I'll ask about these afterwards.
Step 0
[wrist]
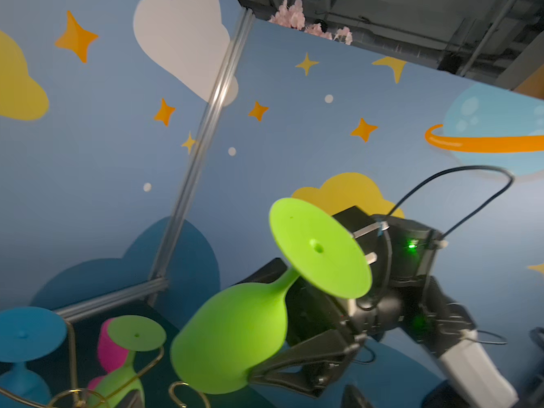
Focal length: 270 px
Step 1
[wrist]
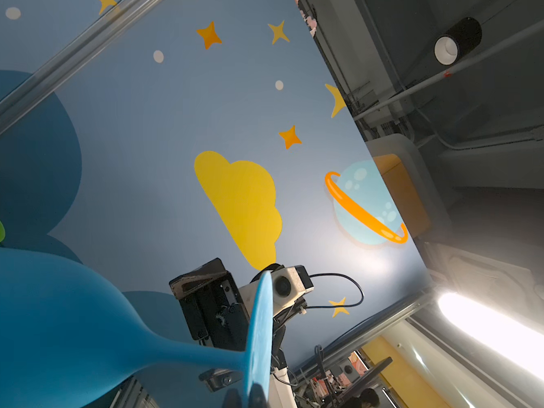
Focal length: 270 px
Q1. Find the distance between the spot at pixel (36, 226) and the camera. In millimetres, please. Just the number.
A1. 675

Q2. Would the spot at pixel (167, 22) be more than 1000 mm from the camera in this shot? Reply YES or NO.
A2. NO

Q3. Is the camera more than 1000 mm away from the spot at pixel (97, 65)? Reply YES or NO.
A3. NO

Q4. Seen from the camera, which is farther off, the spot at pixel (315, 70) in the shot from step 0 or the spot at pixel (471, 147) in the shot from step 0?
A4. spot at pixel (315, 70) in the shot from step 0

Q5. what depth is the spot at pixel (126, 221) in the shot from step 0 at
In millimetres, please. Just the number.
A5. 727

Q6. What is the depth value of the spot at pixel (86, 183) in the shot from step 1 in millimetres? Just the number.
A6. 690

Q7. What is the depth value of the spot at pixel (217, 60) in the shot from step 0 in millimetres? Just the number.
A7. 824

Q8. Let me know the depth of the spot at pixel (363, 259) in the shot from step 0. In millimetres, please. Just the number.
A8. 181

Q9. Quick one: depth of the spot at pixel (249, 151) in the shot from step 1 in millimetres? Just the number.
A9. 755

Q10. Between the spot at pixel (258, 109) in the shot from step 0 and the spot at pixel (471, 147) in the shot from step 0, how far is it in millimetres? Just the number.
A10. 535

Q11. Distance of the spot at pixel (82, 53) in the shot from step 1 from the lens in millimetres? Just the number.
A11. 648

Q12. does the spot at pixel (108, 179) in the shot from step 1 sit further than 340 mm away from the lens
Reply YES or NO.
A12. YES

